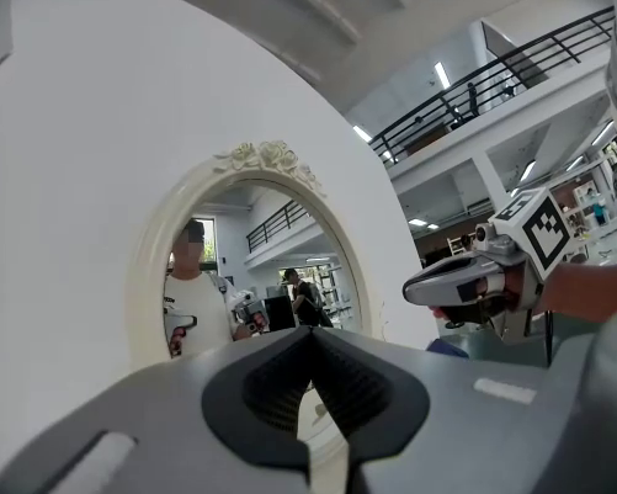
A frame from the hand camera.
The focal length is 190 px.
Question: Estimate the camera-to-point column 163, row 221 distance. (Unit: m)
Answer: 0.22 metres

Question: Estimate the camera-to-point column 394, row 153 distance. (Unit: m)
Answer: 3.14 metres

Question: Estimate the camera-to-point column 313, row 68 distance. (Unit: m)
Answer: 2.90 metres

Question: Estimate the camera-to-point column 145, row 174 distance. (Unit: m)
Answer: 0.22 metres

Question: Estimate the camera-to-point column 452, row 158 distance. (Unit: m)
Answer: 2.28 metres

